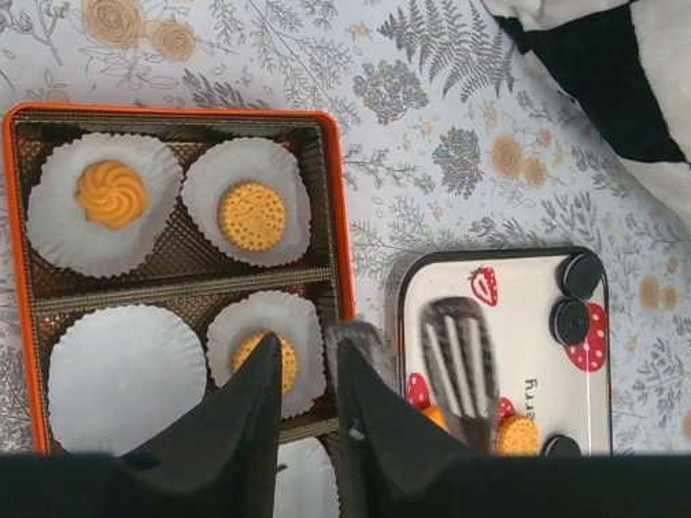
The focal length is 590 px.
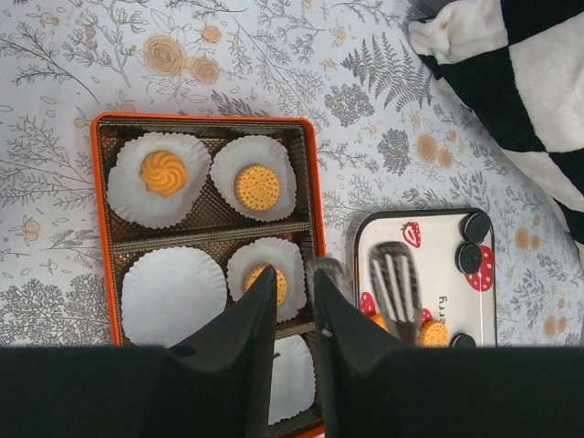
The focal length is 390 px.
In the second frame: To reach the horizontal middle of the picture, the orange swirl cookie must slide right.
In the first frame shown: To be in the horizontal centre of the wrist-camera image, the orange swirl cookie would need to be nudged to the right.
